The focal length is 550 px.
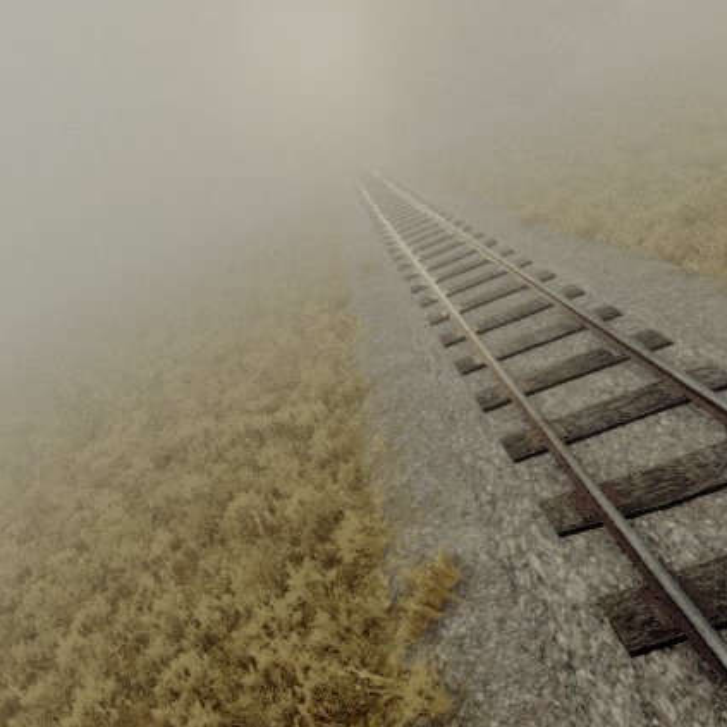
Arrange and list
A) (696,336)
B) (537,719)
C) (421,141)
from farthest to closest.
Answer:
(421,141), (696,336), (537,719)

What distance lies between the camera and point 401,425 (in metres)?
8.58

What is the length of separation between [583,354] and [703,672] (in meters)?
4.49

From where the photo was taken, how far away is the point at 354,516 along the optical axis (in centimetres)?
672

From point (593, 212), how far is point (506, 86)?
3011 centimetres

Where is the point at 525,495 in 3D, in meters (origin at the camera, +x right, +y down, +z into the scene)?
(1.63, 1.33, 6.09)

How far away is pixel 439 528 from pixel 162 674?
3.54 metres

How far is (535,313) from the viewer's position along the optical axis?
32.2 ft

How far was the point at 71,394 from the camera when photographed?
1851 cm

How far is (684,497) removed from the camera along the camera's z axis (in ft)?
17.4

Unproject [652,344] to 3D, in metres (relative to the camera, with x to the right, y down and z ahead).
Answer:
(3.66, -0.29, 7.56)

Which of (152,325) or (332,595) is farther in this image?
(152,325)

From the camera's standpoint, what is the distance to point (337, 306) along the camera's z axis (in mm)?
16611

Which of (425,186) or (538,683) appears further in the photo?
(425,186)

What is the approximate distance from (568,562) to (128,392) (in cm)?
1468

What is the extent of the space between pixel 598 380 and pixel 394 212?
18.6 meters

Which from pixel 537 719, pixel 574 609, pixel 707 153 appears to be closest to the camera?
pixel 537 719

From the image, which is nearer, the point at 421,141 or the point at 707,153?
the point at 707,153
